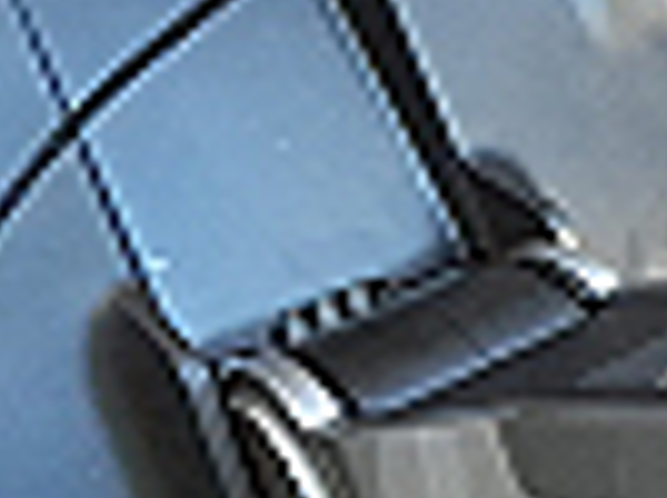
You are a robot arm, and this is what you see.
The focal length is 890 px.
Distance between the surface at (612, 74) and the surface at (84, 44) please
Report lengths in centimeters.
That's roughly 31.6 cm.
I'd like to know the distance between the surface at (472, 124) and the surface at (602, 184). Report lengths in centimeters.
Straight line: 9.4 cm.
How far does the surface at (84, 44) lie from the point of view of this shot (centimeters)?
42.4 cm or so.
Quick check: how far is the surface at (94, 473) from the surface at (184, 74) (centimeters)?
They're about 19.9 cm apart.
